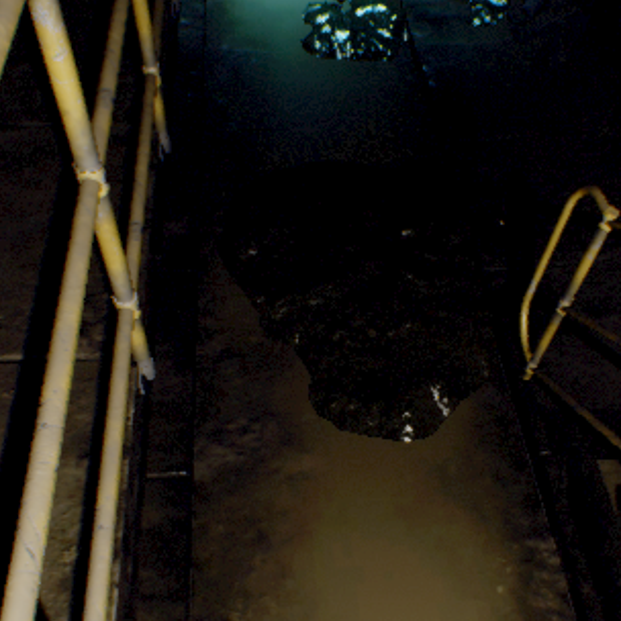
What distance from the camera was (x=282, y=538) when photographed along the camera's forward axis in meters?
2.84

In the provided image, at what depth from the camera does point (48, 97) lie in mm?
3192

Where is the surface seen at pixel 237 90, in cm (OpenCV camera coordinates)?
(-49, -157, 514)

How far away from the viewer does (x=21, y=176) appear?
282 cm

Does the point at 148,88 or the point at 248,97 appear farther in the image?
the point at 248,97

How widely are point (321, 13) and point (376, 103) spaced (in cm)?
119

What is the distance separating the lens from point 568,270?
12.5 ft

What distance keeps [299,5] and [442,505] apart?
4.74 meters

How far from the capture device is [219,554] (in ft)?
9.12

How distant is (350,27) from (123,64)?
2.95 meters

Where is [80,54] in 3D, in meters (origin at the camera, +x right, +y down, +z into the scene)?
(-1.06, -1.18, 3.44)

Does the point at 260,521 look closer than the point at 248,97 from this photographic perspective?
Yes

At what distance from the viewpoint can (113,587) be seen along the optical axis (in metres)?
1.73

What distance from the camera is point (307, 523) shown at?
9.47ft

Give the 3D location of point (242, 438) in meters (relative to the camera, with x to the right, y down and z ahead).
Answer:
(-0.32, 0.64, 3.18)

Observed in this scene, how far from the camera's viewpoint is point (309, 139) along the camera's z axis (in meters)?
4.80

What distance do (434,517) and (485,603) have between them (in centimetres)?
44

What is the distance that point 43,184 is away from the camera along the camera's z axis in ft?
9.18

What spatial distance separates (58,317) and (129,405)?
0.78 meters

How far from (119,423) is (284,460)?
1.45 meters
